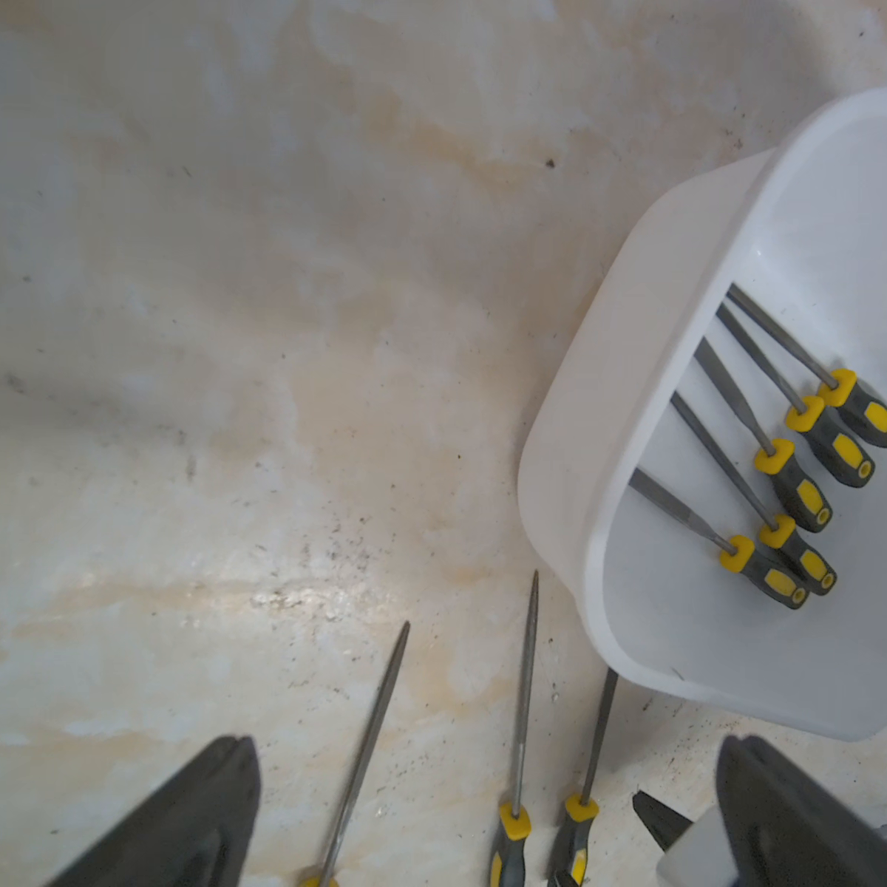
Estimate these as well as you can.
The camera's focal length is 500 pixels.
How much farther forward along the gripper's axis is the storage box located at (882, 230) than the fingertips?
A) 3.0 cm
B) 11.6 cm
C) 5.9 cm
B
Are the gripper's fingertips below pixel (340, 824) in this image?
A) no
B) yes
A
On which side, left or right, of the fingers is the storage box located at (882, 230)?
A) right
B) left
A
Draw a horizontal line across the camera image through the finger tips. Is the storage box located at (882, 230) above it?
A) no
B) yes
B
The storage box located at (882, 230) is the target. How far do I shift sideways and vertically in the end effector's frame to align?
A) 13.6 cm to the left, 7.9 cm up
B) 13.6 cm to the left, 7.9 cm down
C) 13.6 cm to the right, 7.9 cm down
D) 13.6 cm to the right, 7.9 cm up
D
